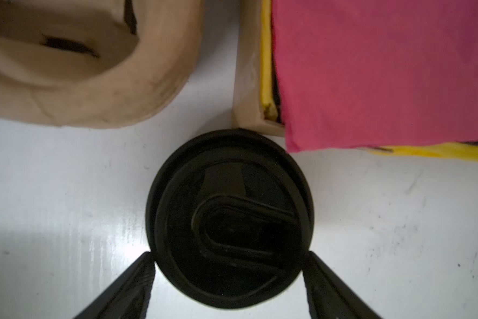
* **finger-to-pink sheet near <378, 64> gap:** 4.2 in
